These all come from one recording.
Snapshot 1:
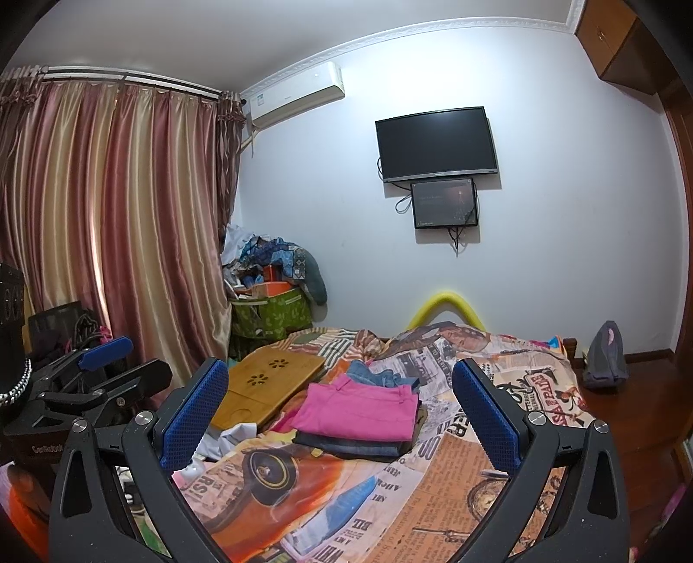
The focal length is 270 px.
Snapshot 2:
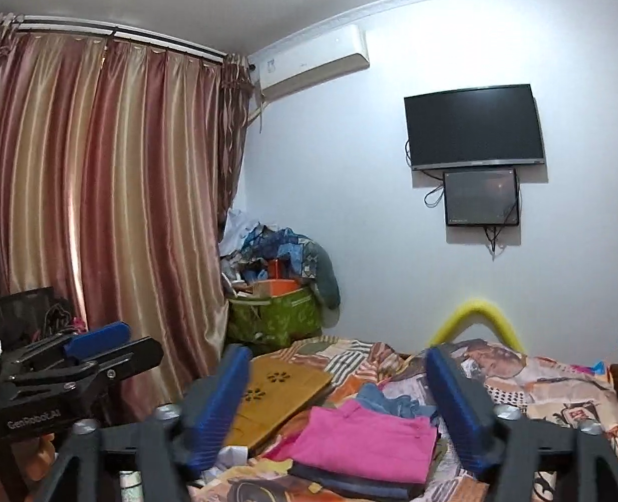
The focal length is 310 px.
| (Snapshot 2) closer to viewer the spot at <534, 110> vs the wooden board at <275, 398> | The wooden board at <275, 398>. |
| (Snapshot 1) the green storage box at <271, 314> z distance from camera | 1.71 m. |
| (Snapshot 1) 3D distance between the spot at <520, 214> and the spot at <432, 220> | 0.57 m. |
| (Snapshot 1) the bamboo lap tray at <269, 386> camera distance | 0.86 m. |
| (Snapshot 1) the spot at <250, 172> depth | 2.13 m. |
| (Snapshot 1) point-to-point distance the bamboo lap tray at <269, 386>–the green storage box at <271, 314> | 0.89 m. |
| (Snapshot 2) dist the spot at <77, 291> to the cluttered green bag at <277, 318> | 1.15 m. |
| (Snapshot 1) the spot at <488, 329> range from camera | 1.52 m. |
